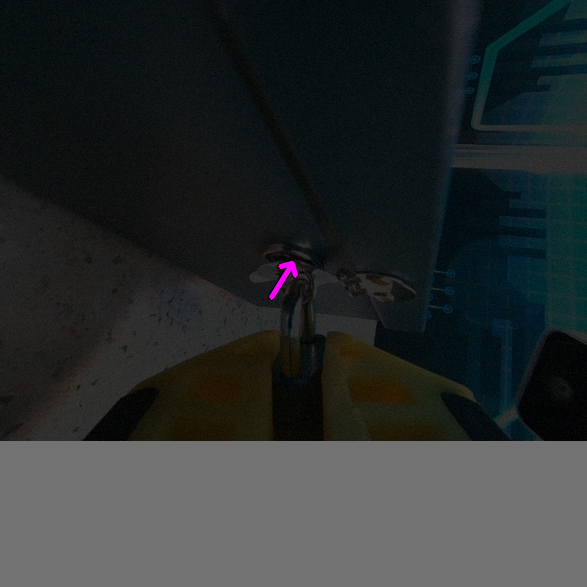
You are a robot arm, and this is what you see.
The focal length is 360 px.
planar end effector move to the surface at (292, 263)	left by 0.002 m, then up by 0.025 m
